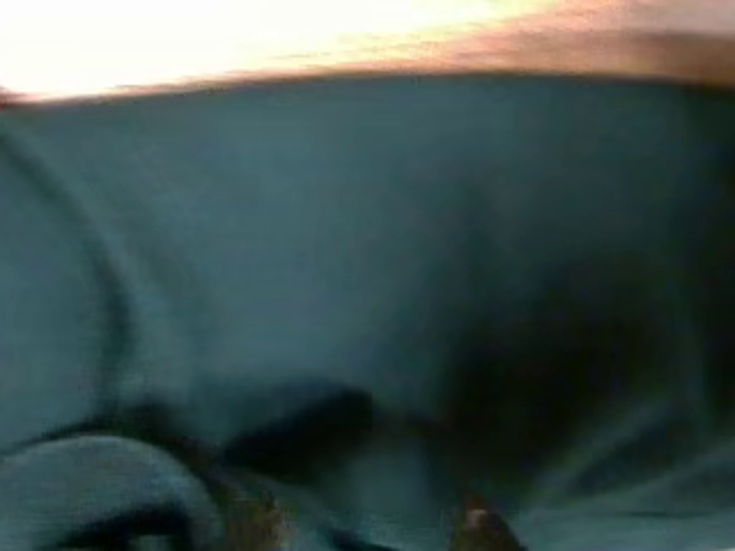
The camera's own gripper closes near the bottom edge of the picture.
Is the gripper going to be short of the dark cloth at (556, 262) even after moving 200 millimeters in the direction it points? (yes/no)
No.
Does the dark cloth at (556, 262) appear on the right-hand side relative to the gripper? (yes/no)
Yes.
